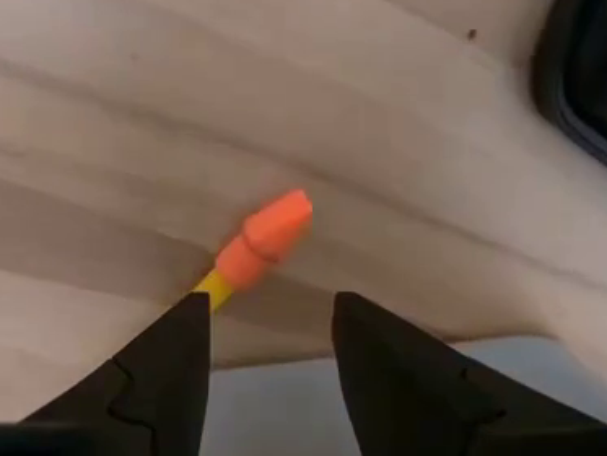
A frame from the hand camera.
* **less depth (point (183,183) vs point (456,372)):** point (456,372)
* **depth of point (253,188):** 0.121 metres
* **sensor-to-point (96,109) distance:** 0.107 metres
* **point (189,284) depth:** 0.130 metres
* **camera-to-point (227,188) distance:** 0.120 metres
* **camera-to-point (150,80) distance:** 0.106 metres
